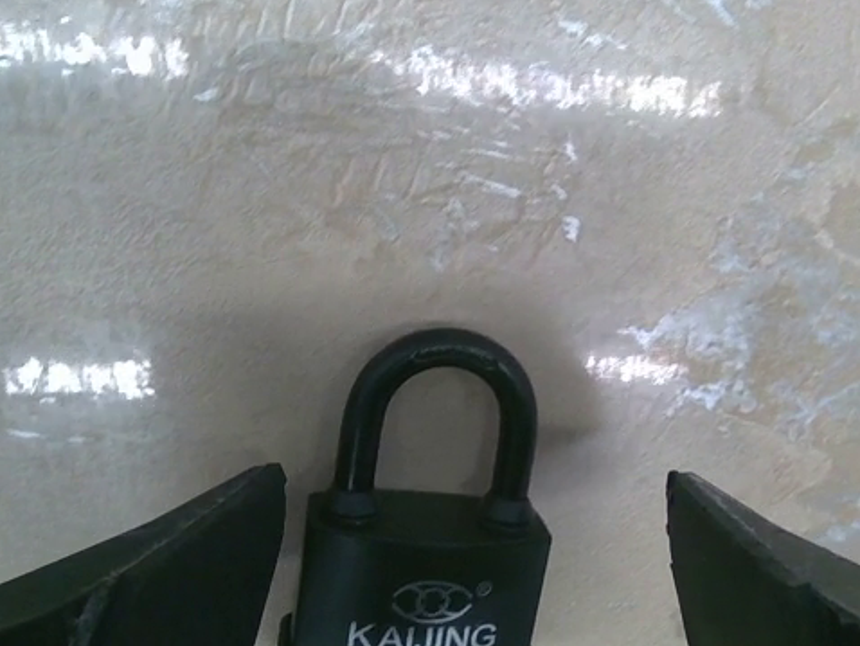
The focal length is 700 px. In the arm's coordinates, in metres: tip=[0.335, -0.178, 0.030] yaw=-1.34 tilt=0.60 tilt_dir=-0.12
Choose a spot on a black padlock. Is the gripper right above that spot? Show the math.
Black padlock: at (405, 641)
Spot straight below the gripper: (459, 454)
Error right in the picture: about -0.016 m
Error up in the picture: about -0.029 m
Picture right, in the arm's axes = (cos(yaw), sin(yaw)) = (cos(-1.34), sin(-1.34)) = (0.229, -0.973)
Picture up, in the arm's axes = (-sin(yaw), cos(yaw)) = (0.973, 0.229)
Move = error right * picture right + error up * picture up = -0.016 * (0.229, -0.973) + (-0.029) * (0.973, 0.229) = (-0.032, 0.009) m
Target = tip + move = (0.335, -0.178) + (-0.032, 0.009) = (0.303, -0.169) m
Length of the move = sqrt((-0.032)^2 + 0.009^2) = 0.033 m
Lined up (within 0.02 m)? 0.033 >= 0.02, so no
